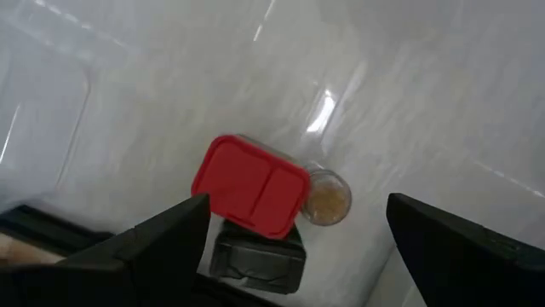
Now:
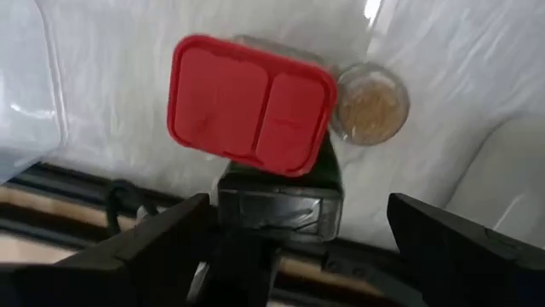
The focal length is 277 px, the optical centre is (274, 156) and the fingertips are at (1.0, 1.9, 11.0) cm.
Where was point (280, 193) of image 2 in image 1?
[262, 250]
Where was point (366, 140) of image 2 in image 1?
[322, 220]
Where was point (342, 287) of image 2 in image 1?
out of view
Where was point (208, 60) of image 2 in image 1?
[236, 152]
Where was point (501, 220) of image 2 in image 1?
[403, 305]
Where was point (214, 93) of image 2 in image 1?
[233, 173]
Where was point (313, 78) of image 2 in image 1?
[298, 175]
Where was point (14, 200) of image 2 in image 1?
out of view
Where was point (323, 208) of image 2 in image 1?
[291, 265]
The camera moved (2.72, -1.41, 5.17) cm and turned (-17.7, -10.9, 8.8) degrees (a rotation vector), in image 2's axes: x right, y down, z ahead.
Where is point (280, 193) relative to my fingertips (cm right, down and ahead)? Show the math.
In image 1: (262, 250)
Lens distortion: small
Corrected for the turn = (262, 250) rotated by (17.7, 10.9, -8.8) degrees = (322, 158)
Shift in x = 322 − 280 = 42 px
Pixels from centre = 322 − 274 = 48 px
Depth = (focal length × move right − pixels from centre × move ahead) / shift = (277 × 2.72 − 48 × 5.17) / 42 = (753.44 − 248.16) / 42 = 505.28 / 42 = 12.0 cm
Right of the camera = (x − centre x) × depth / focal length = (280 − 274) × 12.0 / 277 = 0.3 cm
Down from the camera = (y − centre y) × depth / focal length = (193 − 156) × 12.0 / 277 = 1.6 cm
Offset = (right, down, depth) − fingertips = (0.3, 1.6, 12.0) − (1.0, 1.9, 11.0) = (-0.7, -0.3, 1.0) cm
Would the fingertips close on that exact spot? maybe
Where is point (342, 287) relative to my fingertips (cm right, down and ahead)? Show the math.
In image 1: out of view, so can't triangulate
Depth by eye ≈ 22.5 cm
Right of the camera ≈ 5.6 cm
Down from the camera ≈ 10.8 cm
Offset = (right, down, depth) − fingertips = (5.6, 10.8, 22.5) − (1.0, 1.9, 11.0) = (4.6, 8.9, 11.5) cm
Would the fingertips close on that exact spot? no
